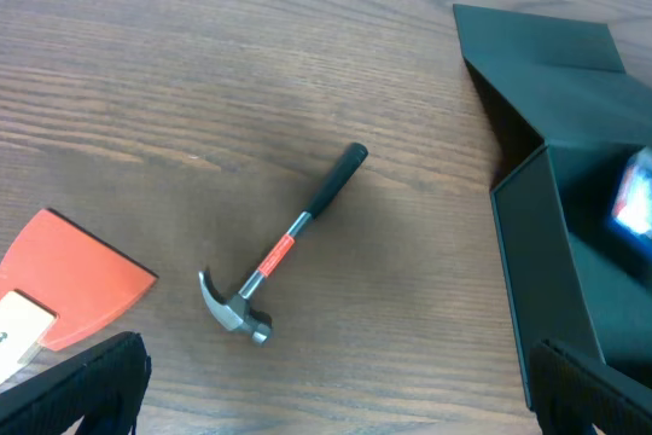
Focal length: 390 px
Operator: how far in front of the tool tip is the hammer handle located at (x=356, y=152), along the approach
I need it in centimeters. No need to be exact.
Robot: 26
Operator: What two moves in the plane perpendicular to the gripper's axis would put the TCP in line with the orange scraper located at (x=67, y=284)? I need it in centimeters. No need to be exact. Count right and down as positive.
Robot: [-18, 8]
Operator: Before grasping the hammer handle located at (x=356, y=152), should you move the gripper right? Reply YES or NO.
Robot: YES.
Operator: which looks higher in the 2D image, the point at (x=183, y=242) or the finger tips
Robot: The point at (x=183, y=242).
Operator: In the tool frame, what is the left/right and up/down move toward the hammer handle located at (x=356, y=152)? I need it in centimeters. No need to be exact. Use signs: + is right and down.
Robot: [1, 3]
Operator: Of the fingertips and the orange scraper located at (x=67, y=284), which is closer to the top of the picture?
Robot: The orange scraper located at (x=67, y=284).
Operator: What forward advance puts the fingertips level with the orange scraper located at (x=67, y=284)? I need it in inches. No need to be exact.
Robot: 6
